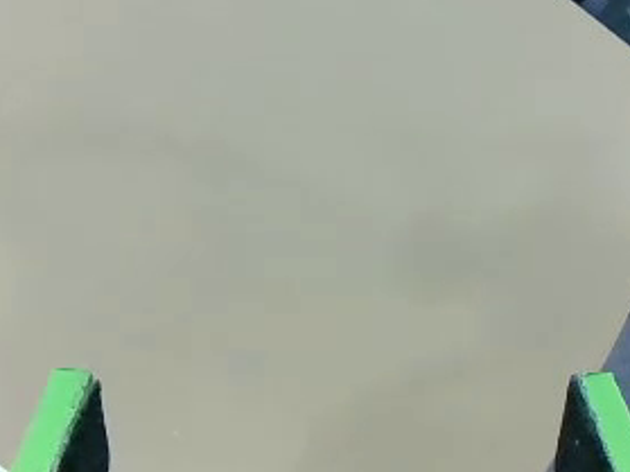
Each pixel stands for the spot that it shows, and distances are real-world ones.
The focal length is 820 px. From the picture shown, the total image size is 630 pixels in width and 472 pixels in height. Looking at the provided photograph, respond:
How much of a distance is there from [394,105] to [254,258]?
0.559 ft

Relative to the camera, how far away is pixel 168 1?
0.63m

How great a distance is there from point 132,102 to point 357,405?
0.29 meters

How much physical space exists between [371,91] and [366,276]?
151 millimetres

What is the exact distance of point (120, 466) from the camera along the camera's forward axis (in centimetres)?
58.1

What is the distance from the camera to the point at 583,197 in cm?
68.5

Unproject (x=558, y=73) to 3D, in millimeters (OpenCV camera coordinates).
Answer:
(218, -143, 696)

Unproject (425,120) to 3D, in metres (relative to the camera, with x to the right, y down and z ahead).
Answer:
(0.091, -0.094, 0.662)

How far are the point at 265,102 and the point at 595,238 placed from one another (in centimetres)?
30.7

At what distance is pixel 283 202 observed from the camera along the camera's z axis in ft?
2.06

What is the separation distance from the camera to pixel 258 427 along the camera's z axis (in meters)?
0.61

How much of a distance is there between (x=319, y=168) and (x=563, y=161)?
21.8cm

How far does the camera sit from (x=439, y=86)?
668mm

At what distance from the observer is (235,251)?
61.8 cm

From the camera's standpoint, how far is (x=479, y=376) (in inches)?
25.42

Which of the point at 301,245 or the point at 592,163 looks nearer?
the point at 301,245

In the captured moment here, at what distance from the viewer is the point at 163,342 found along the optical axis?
0.60m

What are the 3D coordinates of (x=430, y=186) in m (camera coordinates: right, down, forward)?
(0.093, -0.040, 0.656)

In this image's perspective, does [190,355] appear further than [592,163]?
No

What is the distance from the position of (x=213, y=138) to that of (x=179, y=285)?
0.12m
